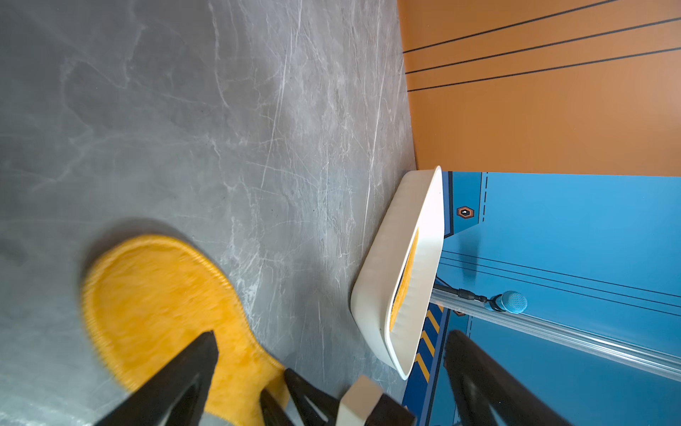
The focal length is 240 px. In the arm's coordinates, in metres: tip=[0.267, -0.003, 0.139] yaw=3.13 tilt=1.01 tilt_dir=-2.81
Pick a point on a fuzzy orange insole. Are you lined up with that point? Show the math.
Fuzzy orange insole: at (159, 296)
Spot straight below the gripper: (182, 270)
Gap right in the image ~ -0.015 m
Gap up in the image ~ -0.011 m
Image right, in the arm's axes = (cos(yaw), sin(yaw)) = (cos(3.13), sin(3.13)) = (-1.000, 0.012)
Image up, in the arm's axes = (-sin(yaw), cos(yaw)) = (-0.012, -1.000)
Move = gap right * image right + gap up * image up = -0.015 * (-1.000, 0.012) + (-0.011) * (-0.012, -1.000) = (0.015, 0.011) m
Target = tip + move = (0.267, -0.003) + (0.015, 0.011) = (0.282, 0.008) m
Distance to move = sqrt(0.015**2 + 0.011**2) = 0.019 m
Lined up (within 0.02 m)? 0.019 < 0.02, so yes
